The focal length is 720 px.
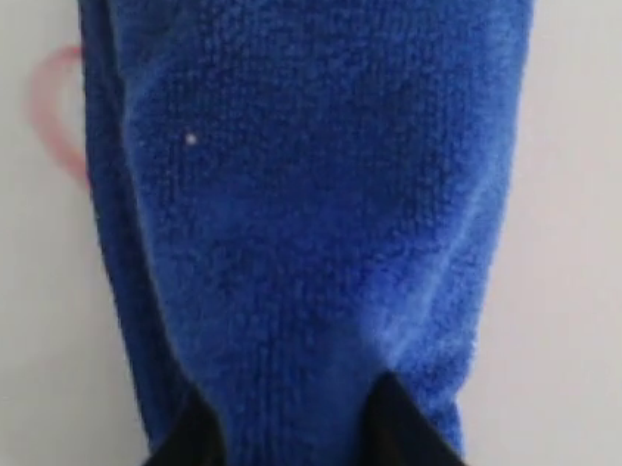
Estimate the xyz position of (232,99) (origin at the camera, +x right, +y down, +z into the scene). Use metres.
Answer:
(-0.011, -0.018, 0.097)

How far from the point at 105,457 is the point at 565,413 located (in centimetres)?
9.5

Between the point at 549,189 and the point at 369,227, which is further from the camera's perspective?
the point at 549,189

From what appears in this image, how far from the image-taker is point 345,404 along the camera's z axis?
93mm

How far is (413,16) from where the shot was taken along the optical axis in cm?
10.2

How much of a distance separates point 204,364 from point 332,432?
0.019 m

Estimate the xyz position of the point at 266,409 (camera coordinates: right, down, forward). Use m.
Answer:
(-0.006, 0.022, 0.090)

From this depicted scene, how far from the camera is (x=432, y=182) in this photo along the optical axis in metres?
0.101

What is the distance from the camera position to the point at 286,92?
97mm

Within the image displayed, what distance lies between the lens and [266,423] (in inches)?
3.53

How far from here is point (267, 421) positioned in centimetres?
9.0

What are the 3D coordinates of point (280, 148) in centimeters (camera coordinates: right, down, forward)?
(-0.4, -1.1, 9.6)

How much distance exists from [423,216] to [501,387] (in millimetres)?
66

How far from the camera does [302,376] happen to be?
91mm

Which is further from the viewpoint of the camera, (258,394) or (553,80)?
(553,80)

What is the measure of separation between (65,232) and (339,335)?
0.239ft

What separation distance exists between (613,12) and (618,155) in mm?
30

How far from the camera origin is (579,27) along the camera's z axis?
15.3 cm

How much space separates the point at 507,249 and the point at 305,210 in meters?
0.071

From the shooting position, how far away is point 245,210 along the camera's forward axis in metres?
0.095
